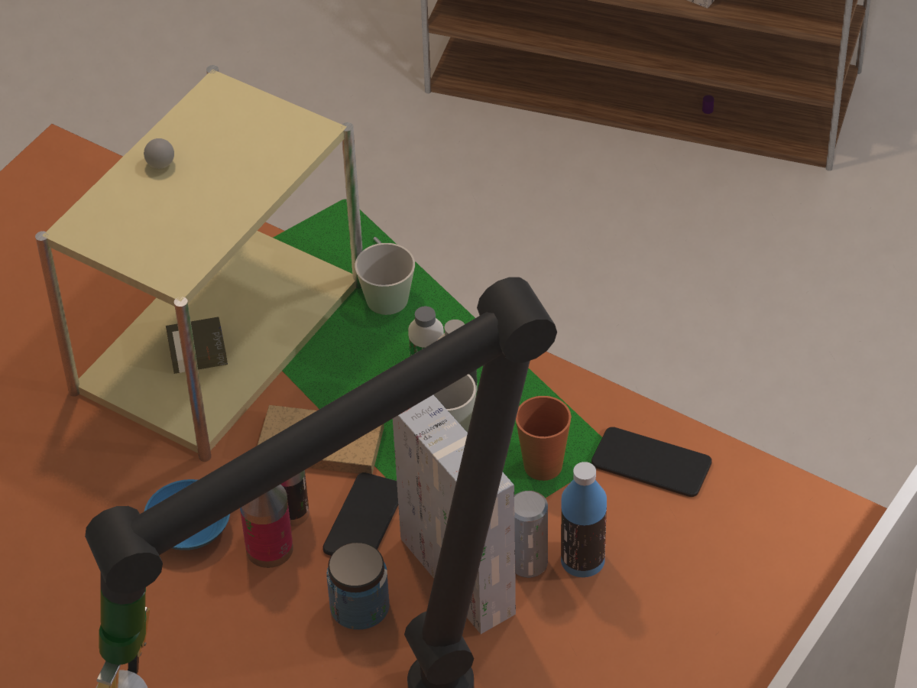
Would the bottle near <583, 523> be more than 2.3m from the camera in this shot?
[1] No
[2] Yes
[2] Yes
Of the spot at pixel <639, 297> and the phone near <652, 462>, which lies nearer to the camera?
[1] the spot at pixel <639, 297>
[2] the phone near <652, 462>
[2] the phone near <652, 462>
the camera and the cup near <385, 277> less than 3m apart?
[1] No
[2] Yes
[1] No
